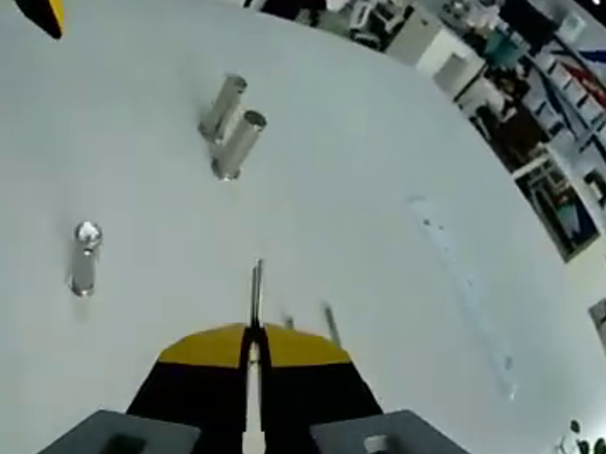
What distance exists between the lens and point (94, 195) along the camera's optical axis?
0.227m

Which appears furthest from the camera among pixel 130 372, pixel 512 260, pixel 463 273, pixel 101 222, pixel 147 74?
pixel 512 260

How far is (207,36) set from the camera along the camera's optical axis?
43.8cm

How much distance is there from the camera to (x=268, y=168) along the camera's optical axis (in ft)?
1.146

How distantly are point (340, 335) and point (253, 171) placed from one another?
16.8cm

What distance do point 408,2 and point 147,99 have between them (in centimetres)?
356.4

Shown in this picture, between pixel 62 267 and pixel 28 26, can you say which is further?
pixel 28 26

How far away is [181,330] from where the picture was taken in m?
0.216

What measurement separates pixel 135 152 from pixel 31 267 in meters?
0.132

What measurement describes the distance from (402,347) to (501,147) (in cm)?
449.7

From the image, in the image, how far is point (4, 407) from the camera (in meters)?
0.126

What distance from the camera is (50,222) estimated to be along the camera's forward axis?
196mm

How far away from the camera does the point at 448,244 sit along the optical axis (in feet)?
1.515

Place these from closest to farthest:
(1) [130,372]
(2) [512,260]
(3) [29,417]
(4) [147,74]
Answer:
(3) [29,417] → (1) [130,372] → (4) [147,74] → (2) [512,260]

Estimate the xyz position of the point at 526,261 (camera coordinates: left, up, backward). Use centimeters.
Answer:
(-43.9, -8.5, -61.1)

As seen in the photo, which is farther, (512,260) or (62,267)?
(512,260)

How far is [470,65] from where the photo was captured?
3275 mm

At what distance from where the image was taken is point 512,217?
70.2 cm

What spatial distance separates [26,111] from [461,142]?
32.27 inches

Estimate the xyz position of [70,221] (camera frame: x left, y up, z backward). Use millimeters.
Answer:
(153, -1, -207)

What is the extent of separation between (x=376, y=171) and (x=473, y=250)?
197 millimetres

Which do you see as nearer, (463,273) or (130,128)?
(130,128)

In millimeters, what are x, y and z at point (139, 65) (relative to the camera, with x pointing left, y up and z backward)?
(172, 171, -330)
